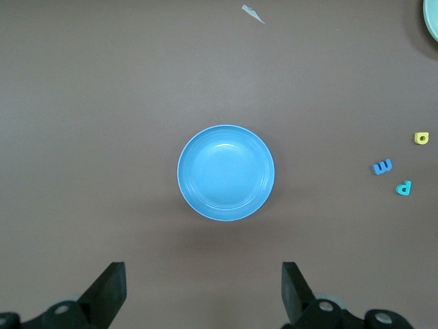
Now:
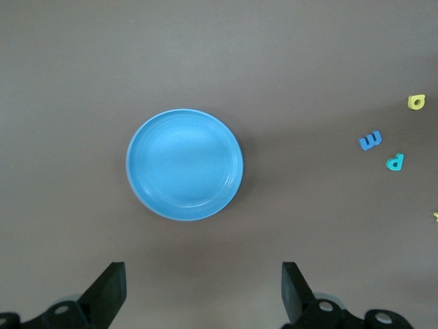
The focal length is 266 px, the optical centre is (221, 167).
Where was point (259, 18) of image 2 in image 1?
[296, 61]
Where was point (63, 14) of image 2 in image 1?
[146, 45]
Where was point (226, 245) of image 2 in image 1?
[251, 248]
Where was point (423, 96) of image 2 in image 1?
[427, 133]
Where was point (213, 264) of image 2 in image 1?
[237, 266]
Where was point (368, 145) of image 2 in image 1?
[380, 170]
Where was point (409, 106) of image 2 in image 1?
[415, 141]
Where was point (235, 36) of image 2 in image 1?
[276, 73]
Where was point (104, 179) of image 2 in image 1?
[154, 178]
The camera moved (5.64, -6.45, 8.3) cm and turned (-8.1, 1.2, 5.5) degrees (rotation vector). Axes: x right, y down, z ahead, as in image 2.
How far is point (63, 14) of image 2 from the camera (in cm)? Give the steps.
Match in image 1: (146, 45)
Lens distortion: small
With the camera's turn undone = (146, 45) rotated by (8.1, -1.2, -5.5) degrees = (120, 4)
Parallax in x = 120 - 63 = 57 px
Pixels from centre = 120 - 221 = -101 px
Depth = (focal length · move right - pixels from centre · move ahead) / parallax = (266 · 5.64 - (-101) · 8.3) / 57 = (1500.24 - (-838.3)) / 57 = 2338.54 / 57 = 41.0 cm
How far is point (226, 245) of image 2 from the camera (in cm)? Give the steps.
Match in image 1: (251, 248)
Lens distortion: small
With the camera's turn undone = (251, 248) rotated by (8.1, -1.2, -5.5) degrees = (250, 205)
Parallax in y = 205 - 245 = -40 px
Pixels from centre = 205 - 167 = 38 px
Depth = (focal length · move down - pixels from centre · move ahead) / parallax = (266 · (-6.45) - 38 · 8.3) / (-40) = (-1715.7 - 315.4) / (-40) = -2031.1 / (-40) = 50.8 cm
